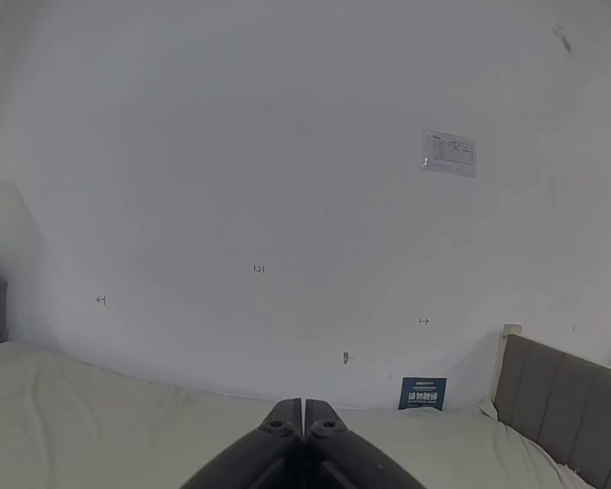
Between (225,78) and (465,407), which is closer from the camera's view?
(465,407)

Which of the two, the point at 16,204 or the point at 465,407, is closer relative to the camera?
the point at 465,407

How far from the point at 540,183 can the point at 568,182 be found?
0.578 feet

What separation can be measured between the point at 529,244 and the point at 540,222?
11.1 cm

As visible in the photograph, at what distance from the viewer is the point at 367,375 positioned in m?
1.132

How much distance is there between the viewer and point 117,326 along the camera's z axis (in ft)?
3.813

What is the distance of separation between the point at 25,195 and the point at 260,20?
1.344m

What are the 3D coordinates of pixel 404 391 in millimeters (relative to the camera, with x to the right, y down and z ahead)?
(366, 540, 1124)

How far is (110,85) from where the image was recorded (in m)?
1.234

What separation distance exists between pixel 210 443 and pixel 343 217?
0.836 m

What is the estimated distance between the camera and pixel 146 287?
1.172 m

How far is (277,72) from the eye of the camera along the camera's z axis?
1.214m

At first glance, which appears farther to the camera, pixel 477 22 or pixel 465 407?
pixel 477 22

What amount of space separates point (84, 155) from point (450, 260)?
155.7cm

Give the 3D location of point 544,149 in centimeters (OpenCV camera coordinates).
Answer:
(103.2, -42.4, 117.6)

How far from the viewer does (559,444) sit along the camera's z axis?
0.596 meters

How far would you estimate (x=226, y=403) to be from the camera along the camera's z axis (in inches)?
39.26

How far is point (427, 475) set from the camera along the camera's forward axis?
0.638 m

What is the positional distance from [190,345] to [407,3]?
1711mm

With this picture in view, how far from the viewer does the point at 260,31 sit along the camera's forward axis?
1.226 metres

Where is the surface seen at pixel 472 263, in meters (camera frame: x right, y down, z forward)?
(0.626, 0.066, 1.154)
